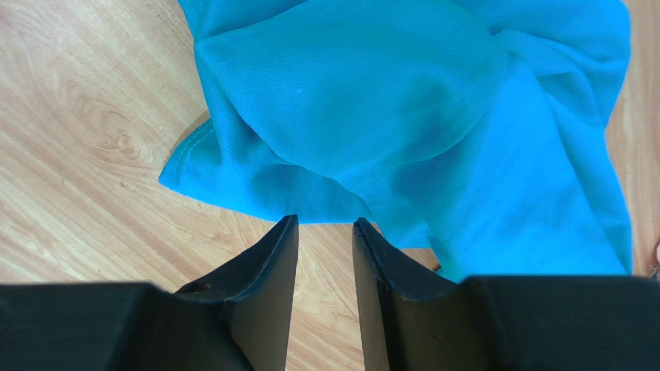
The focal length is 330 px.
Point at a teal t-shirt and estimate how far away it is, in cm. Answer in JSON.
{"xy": [402, 100], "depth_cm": 15.9}
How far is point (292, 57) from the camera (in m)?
0.146
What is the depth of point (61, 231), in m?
0.208
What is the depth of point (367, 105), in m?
0.159
